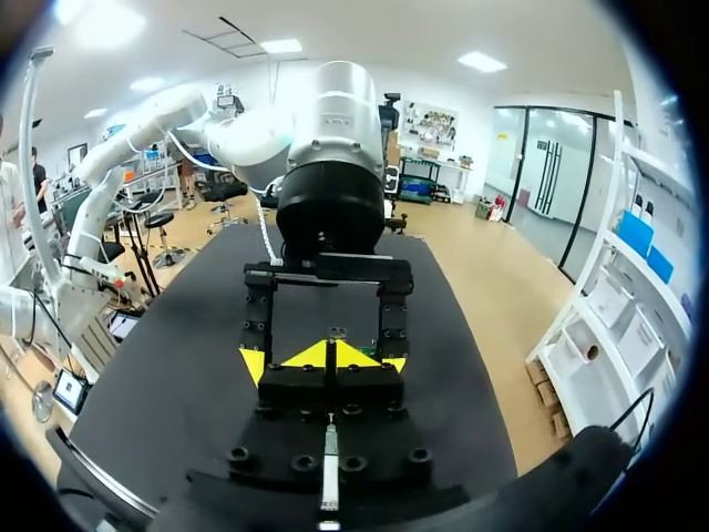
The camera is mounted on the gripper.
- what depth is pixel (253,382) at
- Roughly 29.3 centimetres
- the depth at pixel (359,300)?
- Roughly 47.2 centimetres
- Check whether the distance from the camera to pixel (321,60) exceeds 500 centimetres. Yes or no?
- No
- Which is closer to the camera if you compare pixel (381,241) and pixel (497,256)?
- Pixel (381,241)
